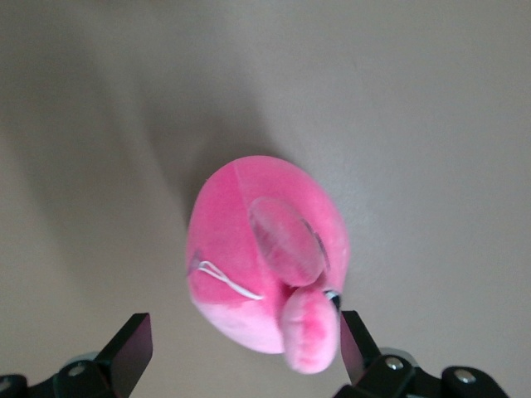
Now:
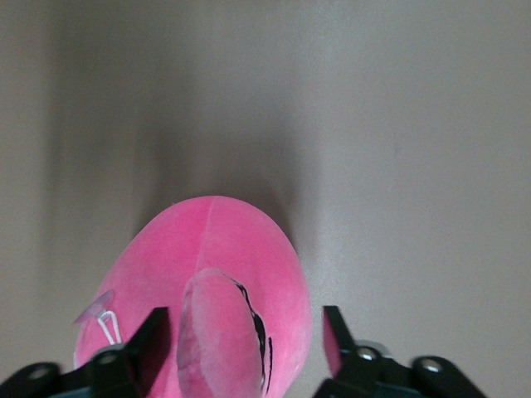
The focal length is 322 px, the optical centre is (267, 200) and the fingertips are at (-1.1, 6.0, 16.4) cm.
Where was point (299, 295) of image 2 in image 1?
[323, 200]
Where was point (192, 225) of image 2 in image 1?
[229, 185]
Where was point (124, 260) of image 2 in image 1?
[194, 230]
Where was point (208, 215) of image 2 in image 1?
[237, 174]
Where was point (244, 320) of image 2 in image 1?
[292, 212]
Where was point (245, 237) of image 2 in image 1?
[269, 177]
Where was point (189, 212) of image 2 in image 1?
[222, 178]
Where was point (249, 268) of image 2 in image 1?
[281, 194]
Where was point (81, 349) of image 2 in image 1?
[197, 293]
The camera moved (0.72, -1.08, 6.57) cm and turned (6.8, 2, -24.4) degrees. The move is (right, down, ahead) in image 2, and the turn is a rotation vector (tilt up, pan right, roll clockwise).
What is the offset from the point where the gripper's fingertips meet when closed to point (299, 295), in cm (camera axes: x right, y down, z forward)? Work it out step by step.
In image 1: (323, 200)
Lens distortion: small
Corrected for the turn = (323, 200) rotated by (-6.8, -2, 24.4) degrees = (299, 258)
Shift in y = 258 - 295 = -37 px
Pixels from centre = 258 - 200 = 58 px
Depth = (focal length * move down - pixels from centre * move ahead) / shift = (322 * (-1.08) - 58 * 6.57) / (-37) = (-347.76 - 381.06) / (-37) = -728.82 / (-37) = 19.7 cm
Right of the camera = (x - centre x) * depth / focal length = (299 - 267) * 19.7 / 322 = 2.0 cm
Down from the camera = (y - centre y) * depth / focal length = (295 - 200) * 19.7 / 322 = 5.8 cm
Offset = (right, down, depth) - fingertips = (2.0, 5.8, 19.7) - (-1.1, 6.0, 16.4) = (3.1, -0.2, 3.3) cm
Between the fingers? no
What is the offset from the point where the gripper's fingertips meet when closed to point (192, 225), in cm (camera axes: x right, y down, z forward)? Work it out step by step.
In image 1: (229, 185)
Lens distortion: small
Corrected for the turn = (229, 185) rotated by (-6.8, -2, 24.4) degrees = (220, 205)
Shift in x = 220 - 192 = 28 px
Pixels from centre = 220 - 267 = -47 px
Depth = (focal length * move right - pixels from centre * move ahead) / shift = (322 * 0.72 - (-47) * 6.57) / 28 = (231.84 - (-308.79)) / 28 = 540.63 / 28 = 19.3 cm
Right of the camera = (x - centre x) * depth / focal length = (192 - 267) * 19.3 / 322 = -4.5 cm
Down from the camera = (y - centre y) * depth / focal length = (225 - 200) * 19.3 / 322 = 1.5 cm
Offset = (right, down, depth) - fingertips = (-4.5, 1.5, 19.3) - (-1.1, 6.0, 16.4) = (-3.4, -4.5, 2.9) cm
Between the fingers? no
